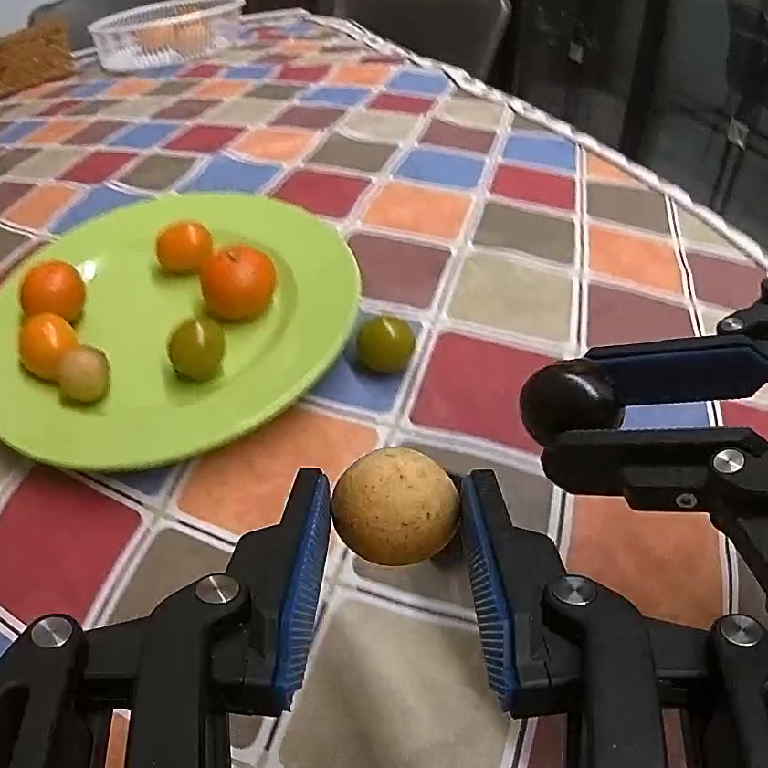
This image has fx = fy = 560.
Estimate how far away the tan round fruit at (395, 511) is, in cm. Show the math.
Physical span ≈ 2.7 cm
Opposite edges: (395, 447), (395, 567)
Span in pixels = 567 - 447 = 120 px
Distance = focal length * physical span / span in pixels = 560 * 2.7 / 120 = 12.6 cm
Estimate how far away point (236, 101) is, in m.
0.56
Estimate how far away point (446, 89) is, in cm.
60.4
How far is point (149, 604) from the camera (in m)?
0.17
